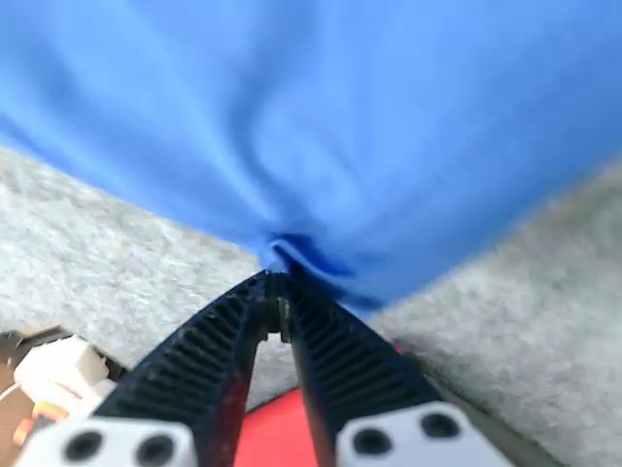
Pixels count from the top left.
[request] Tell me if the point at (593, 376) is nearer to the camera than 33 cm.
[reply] Yes.
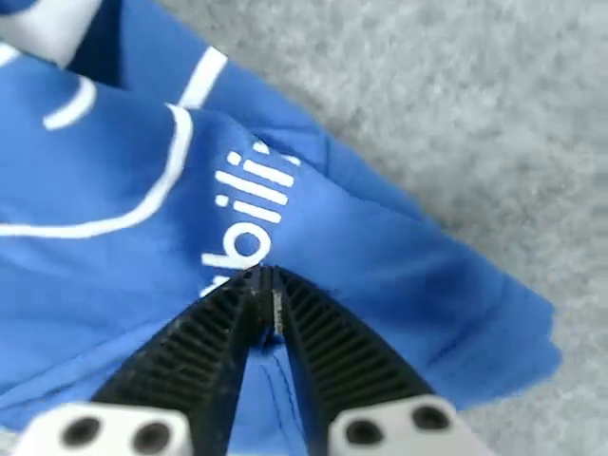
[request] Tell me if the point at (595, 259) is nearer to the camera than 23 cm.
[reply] Yes.
